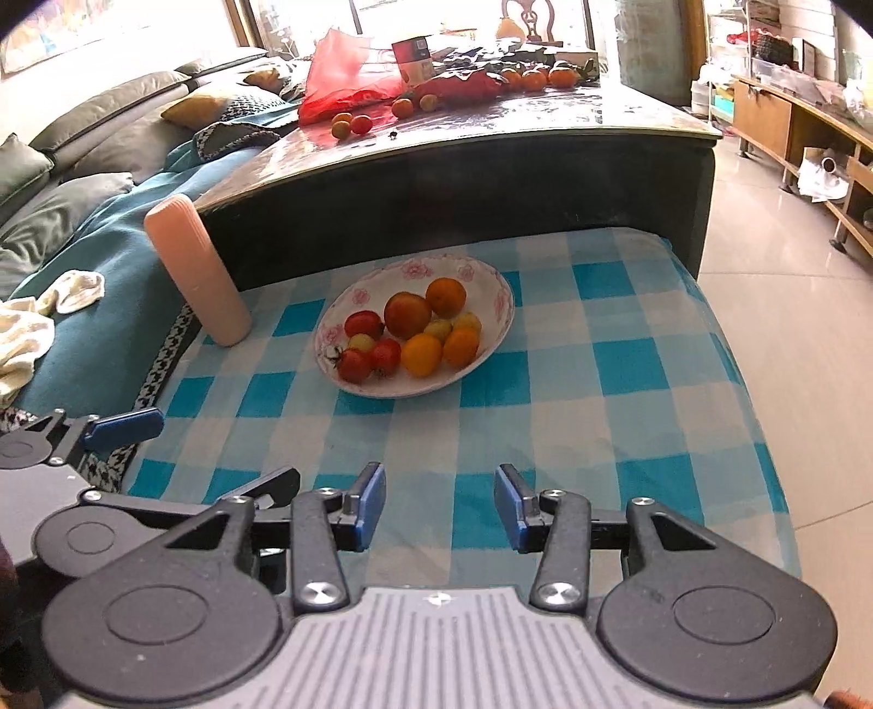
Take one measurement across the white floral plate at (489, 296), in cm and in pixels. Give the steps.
Physical size ≈ 17.7 cm
Edges: (314, 354), (513, 300)
Size in pixels = √((513 - 314)² + (354 - 300)²) = 206 px
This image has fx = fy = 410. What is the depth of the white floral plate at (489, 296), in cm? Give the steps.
Depth = focal length × physical size / size in pixels = 410 × 17.7 / 206 = 35.2 cm
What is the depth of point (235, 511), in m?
0.080
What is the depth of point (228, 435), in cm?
34.6
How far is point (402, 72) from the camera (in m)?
0.600
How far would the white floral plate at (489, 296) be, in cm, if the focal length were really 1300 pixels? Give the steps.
Depth = focal length × physical size / size in pixels = 1300 × 17.7 / 206 = 111.7 cm
